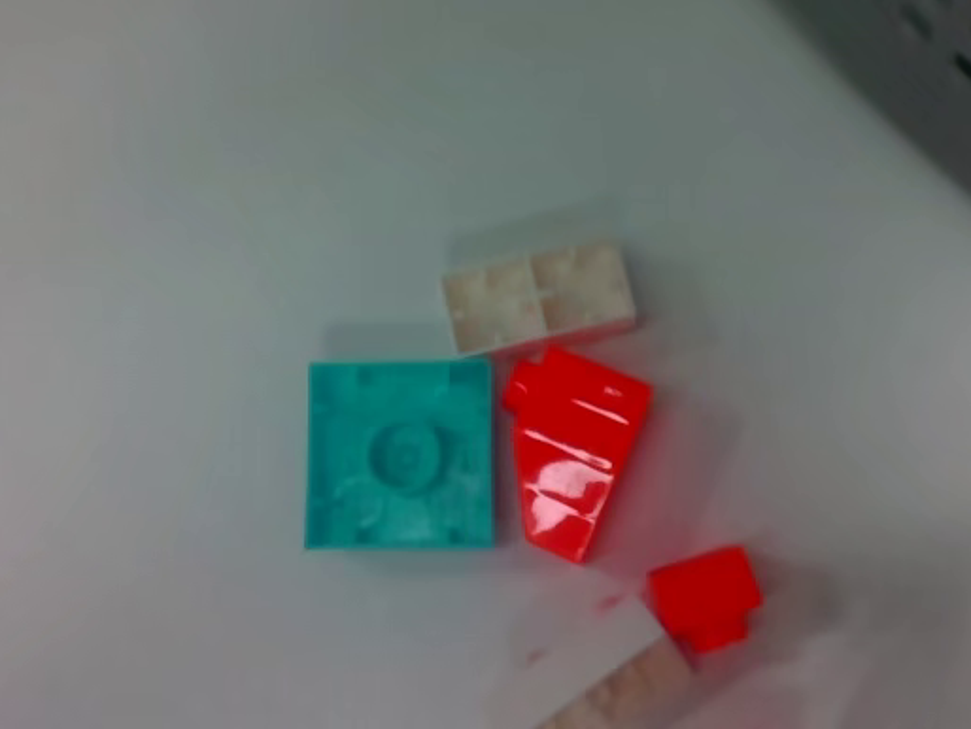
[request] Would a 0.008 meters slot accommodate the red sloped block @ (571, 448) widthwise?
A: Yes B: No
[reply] B
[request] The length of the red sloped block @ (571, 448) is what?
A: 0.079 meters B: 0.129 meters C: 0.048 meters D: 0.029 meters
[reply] D
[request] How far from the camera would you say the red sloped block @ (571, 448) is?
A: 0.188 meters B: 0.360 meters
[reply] A
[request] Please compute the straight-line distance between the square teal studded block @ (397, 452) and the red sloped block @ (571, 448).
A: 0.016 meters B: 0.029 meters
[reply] B
